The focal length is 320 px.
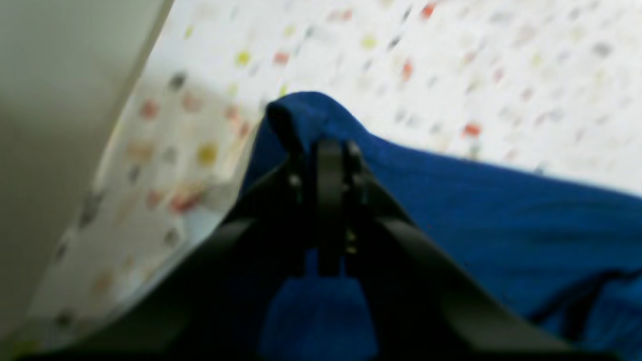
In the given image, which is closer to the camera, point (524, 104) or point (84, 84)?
point (84, 84)

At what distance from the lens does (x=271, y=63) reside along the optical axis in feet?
0.70

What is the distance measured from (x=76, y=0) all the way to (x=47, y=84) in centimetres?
6.1

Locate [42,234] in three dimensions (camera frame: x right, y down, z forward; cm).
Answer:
(-14.7, 2.9, 16.6)

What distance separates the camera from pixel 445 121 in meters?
0.22

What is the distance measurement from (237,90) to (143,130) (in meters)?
0.06

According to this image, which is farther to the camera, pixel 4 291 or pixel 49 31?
pixel 49 31

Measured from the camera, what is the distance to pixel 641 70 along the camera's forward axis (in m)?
0.26

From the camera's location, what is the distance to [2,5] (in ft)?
0.63

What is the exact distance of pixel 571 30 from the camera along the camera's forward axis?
0.862ft

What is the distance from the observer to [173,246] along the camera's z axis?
0.17 meters

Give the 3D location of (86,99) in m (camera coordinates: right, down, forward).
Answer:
(-0.139, -0.048, 0.187)

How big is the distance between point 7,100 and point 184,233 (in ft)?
0.43

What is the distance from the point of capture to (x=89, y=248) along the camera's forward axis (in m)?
0.16

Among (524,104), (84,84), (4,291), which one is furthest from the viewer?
(524,104)

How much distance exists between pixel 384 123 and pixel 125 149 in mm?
157

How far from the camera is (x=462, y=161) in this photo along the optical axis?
0.21 m

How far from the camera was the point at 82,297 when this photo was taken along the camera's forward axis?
0.15m

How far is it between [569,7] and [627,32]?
5.7cm

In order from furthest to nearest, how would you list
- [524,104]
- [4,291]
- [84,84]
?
[524,104] → [84,84] → [4,291]

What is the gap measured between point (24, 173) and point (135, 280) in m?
0.09

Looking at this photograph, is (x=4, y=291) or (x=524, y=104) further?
(x=524, y=104)

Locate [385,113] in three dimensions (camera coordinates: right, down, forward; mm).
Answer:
(44, -45, 216)
